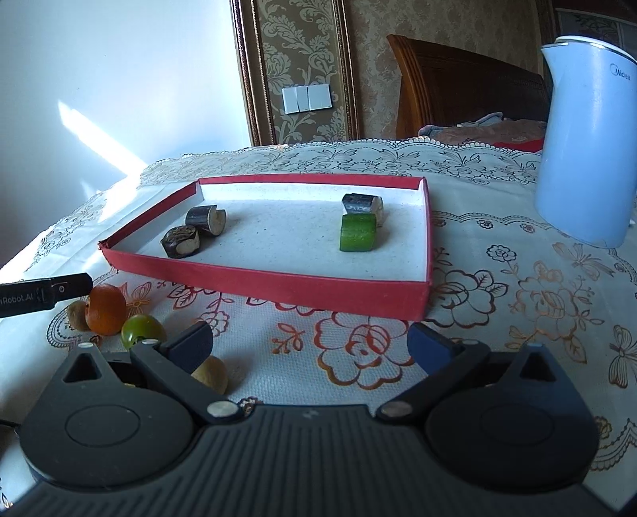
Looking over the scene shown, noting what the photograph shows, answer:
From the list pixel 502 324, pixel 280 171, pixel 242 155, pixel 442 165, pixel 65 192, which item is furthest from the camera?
pixel 65 192

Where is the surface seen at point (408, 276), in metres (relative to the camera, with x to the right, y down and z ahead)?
(0.076, 0.018, 0.221)

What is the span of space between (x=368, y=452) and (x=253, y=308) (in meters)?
0.179

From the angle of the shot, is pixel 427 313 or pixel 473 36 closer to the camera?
pixel 427 313

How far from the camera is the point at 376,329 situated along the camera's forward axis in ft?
0.604

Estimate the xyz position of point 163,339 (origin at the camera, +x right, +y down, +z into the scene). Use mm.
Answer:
(-99, 58, 177)

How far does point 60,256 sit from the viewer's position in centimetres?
33.7

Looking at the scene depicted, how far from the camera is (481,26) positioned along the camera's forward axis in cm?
111.9

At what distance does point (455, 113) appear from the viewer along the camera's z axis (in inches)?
43.42

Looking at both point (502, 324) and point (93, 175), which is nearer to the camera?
point (502, 324)

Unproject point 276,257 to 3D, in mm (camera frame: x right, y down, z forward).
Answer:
(-30, 4, 266)

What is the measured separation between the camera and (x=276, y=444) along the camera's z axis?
4.6 centimetres

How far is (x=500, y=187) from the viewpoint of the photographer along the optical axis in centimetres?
34.9

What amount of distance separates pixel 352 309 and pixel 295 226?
0.139 meters

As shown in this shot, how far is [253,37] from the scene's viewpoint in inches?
28.48

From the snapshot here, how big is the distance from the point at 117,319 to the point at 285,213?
215mm

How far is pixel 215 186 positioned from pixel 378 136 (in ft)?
3.069

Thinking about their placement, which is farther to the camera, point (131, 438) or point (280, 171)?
point (280, 171)

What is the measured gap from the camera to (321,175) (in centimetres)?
34.6

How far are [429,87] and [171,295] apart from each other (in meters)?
1.212

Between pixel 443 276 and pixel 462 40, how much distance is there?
1613 millimetres

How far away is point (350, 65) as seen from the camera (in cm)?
90.8

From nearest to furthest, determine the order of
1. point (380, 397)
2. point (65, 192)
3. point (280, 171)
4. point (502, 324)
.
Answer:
point (380, 397) → point (502, 324) → point (280, 171) → point (65, 192)
